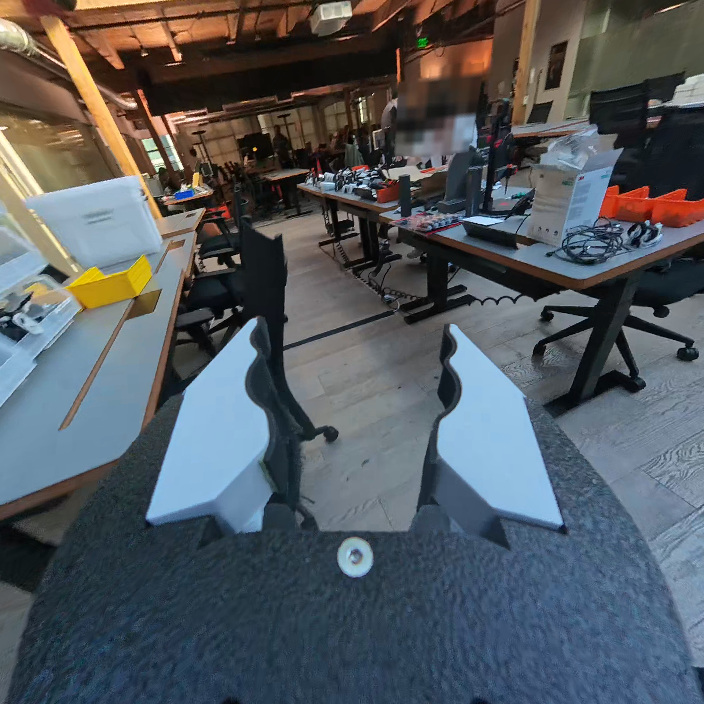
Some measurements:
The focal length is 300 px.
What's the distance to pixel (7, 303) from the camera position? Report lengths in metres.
Estimated at 0.912 metres.
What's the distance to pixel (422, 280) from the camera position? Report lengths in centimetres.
263.6 centimetres, roughly.
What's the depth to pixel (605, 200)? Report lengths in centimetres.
Depth: 106.1 centimetres.
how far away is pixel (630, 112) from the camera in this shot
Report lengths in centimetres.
It's 204.9 centimetres away.
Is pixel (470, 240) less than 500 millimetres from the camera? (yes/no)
no
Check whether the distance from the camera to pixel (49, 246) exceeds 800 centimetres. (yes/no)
no
